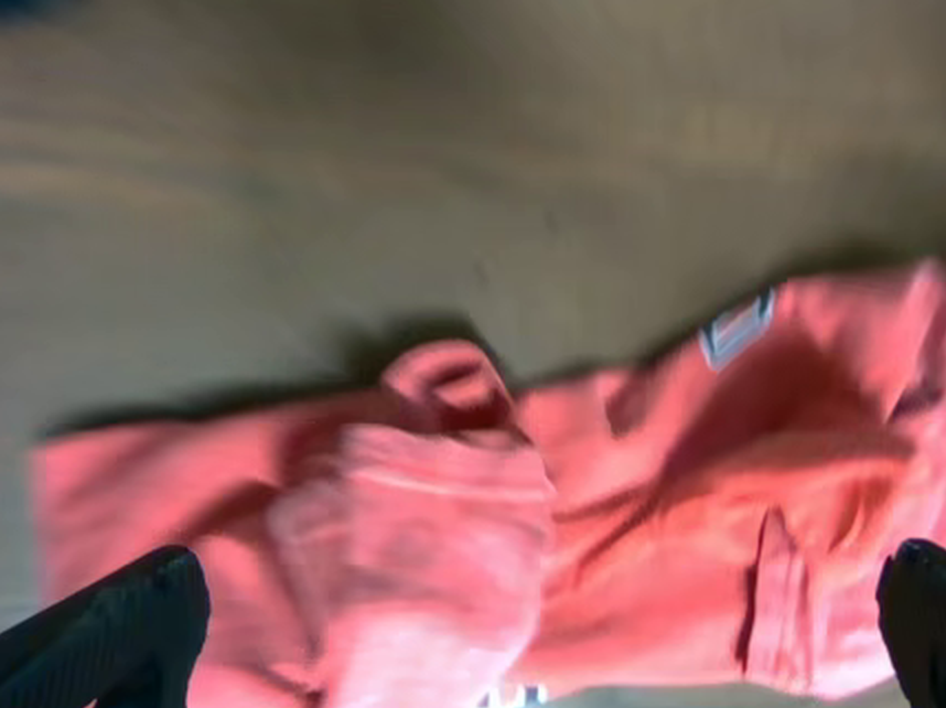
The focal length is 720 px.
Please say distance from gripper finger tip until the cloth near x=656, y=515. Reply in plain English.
Roughly 19.1 cm.
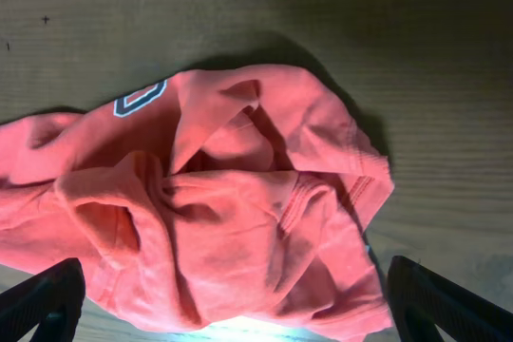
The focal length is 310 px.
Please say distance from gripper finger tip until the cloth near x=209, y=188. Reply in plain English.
Roughly 8.7 cm.
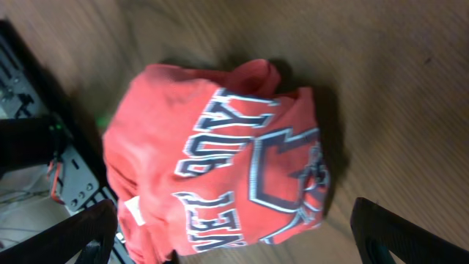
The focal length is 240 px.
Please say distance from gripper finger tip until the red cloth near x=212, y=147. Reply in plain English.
Roughly 9.4 cm.
